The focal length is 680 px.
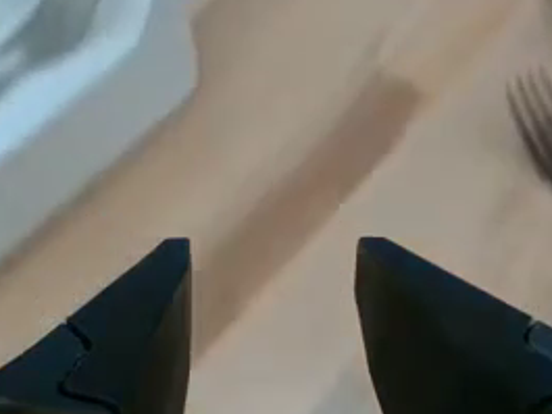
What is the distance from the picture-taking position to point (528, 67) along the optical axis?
30.6cm

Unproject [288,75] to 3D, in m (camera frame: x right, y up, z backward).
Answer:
(0.005, 0.063, -0.321)

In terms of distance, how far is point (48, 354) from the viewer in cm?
6.7

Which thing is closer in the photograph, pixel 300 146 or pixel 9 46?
pixel 300 146

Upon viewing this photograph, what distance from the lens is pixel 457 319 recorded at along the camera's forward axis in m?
0.079

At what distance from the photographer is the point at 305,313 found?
0.865 feet

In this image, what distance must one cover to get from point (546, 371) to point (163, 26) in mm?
235

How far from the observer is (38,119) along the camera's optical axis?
0.252 metres

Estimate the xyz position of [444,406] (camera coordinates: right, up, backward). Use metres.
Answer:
(0.019, -0.022, -0.079)

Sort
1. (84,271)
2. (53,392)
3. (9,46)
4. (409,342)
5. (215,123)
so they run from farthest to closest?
(9,46) → (215,123) → (84,271) → (409,342) → (53,392)

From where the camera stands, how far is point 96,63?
26.2 centimetres

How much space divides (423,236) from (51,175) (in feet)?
0.505

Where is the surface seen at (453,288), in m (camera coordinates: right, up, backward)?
(0.022, -0.010, -0.089)

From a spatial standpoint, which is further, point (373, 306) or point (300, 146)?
point (300, 146)

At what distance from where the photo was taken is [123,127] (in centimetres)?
29.5

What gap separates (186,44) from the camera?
0.293 m

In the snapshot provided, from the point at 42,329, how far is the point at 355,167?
0.147 m

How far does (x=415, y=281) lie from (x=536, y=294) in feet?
0.602

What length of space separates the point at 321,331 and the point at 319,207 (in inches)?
2.09

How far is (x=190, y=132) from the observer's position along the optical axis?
312 millimetres

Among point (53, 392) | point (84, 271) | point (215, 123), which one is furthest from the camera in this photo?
point (215, 123)

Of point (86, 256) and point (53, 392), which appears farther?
point (86, 256)

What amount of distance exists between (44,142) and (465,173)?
0.171 meters
